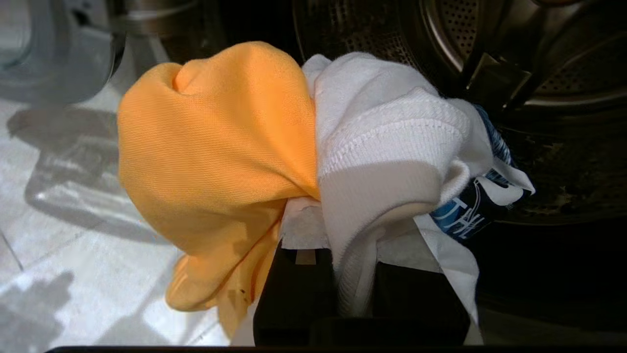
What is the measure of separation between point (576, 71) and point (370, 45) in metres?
0.353

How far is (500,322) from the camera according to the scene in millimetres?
289

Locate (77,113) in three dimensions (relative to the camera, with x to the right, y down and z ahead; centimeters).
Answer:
(-59.5, -15.4, 78.9)

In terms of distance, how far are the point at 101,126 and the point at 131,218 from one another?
0.870 ft

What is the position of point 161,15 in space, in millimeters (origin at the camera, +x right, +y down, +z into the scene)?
(-153, -158, 315)

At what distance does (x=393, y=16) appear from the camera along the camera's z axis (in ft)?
2.032

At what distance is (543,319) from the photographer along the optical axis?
244mm

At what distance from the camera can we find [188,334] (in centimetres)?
61.6

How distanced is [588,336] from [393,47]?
1.793ft

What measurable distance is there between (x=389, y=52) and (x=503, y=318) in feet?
1.644

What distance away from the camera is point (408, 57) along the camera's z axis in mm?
634

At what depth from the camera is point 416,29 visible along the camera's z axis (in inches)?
24.91

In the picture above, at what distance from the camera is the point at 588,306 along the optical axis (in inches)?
8.77

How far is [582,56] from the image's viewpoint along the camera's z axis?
521mm

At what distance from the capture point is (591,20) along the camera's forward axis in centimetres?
49.1

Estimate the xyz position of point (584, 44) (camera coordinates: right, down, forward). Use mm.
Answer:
(439, -211, 512)
